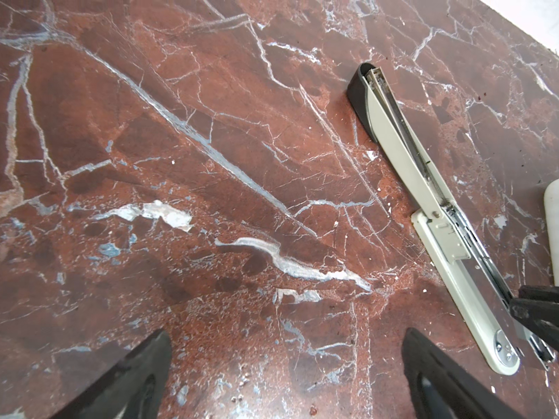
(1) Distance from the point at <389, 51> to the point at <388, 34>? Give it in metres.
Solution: 0.026 metres.
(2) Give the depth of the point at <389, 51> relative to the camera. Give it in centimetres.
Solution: 27.4 centimetres.
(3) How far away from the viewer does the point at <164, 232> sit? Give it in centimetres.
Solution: 15.7 centimetres.
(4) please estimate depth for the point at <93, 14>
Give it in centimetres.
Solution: 18.0 centimetres.
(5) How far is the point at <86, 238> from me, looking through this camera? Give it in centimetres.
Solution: 14.4 centimetres.
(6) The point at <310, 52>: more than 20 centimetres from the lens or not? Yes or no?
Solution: Yes.
